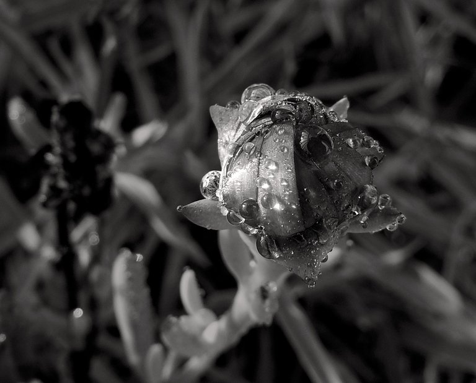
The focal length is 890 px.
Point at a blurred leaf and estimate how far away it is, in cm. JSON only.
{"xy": [132, 307], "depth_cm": 9.2}
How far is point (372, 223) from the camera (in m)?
0.07
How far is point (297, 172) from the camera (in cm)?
6.3
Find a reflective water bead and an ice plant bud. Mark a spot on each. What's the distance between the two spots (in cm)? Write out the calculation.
Reflective water bead: pixel (256, 92), depth: about 6.9 cm
Ice plant bud: pixel (294, 177), depth: about 6.2 cm
Difference in the image plane: about 0.7 cm
Depth difference = 6.9 - 6.2 = 0.7 cm
Distance = sqrt(difference in the image plane^2 + depth difference^2) = sqrt(0.7^2 + 0.7^2) = 1.0 cm
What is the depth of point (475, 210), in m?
0.12
